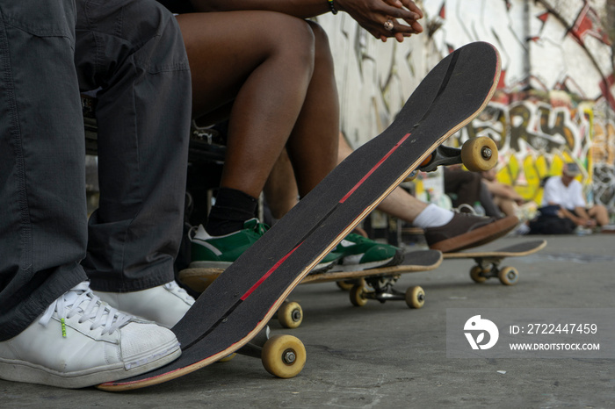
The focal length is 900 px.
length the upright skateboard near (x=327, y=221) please 0.78 m.
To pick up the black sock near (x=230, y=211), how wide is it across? 0.10 m.
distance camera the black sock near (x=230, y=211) 1.62 m.
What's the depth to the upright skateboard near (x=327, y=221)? 1.39 m.
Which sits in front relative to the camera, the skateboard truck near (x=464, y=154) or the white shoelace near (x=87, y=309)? The white shoelace.
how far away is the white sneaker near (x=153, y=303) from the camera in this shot 1.34 m.
